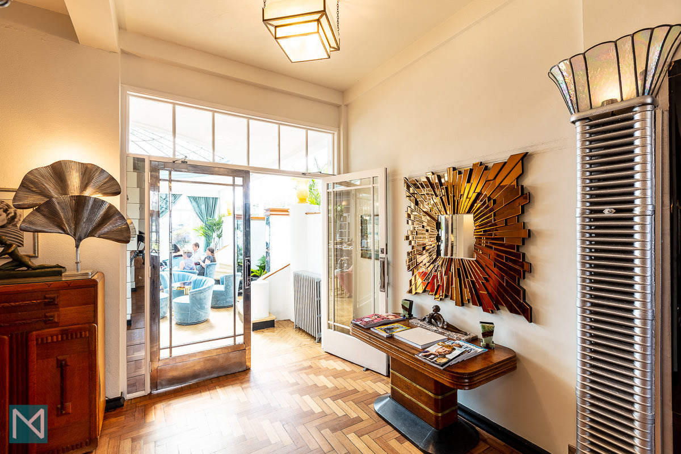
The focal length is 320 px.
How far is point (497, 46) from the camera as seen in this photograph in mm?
2379

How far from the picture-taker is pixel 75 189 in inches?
98.0

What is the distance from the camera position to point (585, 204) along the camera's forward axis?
1530 mm

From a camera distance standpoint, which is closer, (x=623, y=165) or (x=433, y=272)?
(x=623, y=165)

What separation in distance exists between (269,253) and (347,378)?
3.58 m

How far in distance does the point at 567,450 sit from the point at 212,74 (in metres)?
4.27

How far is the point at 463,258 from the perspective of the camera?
8.48ft

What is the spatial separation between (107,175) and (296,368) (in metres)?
2.62

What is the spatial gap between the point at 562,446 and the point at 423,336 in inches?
40.8

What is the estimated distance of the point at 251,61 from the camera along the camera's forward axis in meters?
3.37

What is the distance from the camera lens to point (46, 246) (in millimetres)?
2477

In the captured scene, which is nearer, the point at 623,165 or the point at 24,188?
the point at 623,165

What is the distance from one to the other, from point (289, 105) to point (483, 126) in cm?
228

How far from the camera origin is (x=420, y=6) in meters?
2.54

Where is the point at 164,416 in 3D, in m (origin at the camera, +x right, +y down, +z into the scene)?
(-1.46, 1.57, 2.62)

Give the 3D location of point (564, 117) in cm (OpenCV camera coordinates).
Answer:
(141, -69, 199)

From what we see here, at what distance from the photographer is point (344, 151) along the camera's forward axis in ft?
13.7

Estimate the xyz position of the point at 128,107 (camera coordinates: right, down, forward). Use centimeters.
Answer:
(-196, -111, 293)

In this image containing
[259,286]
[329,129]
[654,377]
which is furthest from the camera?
[259,286]

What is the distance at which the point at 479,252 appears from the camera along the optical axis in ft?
8.17

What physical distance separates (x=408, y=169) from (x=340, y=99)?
1.58m

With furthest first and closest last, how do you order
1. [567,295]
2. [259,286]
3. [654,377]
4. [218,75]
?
[259,286], [218,75], [567,295], [654,377]

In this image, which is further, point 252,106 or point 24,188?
point 252,106
